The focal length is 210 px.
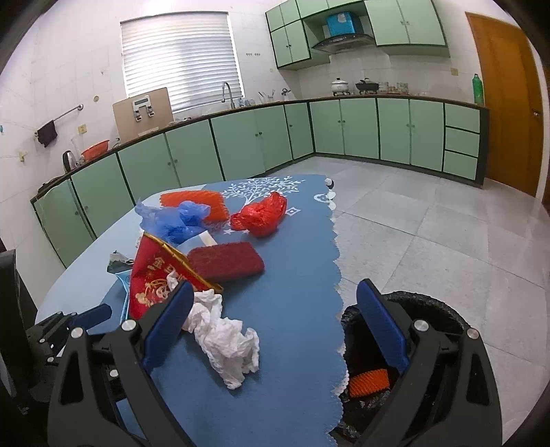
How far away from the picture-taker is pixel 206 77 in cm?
187.7

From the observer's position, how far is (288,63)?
7.322 ft

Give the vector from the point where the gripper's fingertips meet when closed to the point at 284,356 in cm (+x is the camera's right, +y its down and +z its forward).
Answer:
(0.6, 7.2, 2.1)

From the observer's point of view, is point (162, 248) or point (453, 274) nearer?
point (162, 248)

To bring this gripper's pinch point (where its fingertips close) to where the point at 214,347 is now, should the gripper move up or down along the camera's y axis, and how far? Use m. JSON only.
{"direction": "down", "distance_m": 0.051}

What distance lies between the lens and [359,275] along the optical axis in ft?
2.747

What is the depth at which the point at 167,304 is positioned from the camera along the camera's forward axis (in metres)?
0.085

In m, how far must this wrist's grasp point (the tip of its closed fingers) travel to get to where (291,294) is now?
0.087

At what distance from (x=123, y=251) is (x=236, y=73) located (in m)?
2.613

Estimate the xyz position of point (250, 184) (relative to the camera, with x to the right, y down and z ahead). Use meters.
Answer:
(-0.062, -0.100, 0.505)

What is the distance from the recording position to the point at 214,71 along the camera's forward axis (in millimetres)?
1910

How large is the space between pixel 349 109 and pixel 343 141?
401 mm

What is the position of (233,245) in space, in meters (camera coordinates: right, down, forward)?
(-0.047, 0.023, 0.232)

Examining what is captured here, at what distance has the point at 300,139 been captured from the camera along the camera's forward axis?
94.60 inches

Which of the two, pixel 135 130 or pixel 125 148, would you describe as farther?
pixel 135 130

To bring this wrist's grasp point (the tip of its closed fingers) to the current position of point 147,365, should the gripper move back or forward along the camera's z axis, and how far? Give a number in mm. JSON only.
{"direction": "back", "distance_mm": 74}

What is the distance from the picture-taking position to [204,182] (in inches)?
70.85

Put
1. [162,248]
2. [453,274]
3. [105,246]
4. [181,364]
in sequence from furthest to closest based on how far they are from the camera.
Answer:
[453,274] → [105,246] → [162,248] → [181,364]

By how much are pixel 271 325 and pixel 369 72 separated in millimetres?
2848

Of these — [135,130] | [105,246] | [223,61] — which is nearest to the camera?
[105,246]

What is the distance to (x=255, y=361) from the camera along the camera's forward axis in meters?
0.132

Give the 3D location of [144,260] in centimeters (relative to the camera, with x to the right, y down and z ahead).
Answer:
(-12.8, 3.4, 17.6)

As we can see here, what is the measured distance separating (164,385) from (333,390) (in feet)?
0.475

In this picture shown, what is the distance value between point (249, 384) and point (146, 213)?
7.67 inches

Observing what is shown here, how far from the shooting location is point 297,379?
13.1 centimetres

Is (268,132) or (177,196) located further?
(268,132)

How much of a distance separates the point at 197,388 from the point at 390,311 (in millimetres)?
160
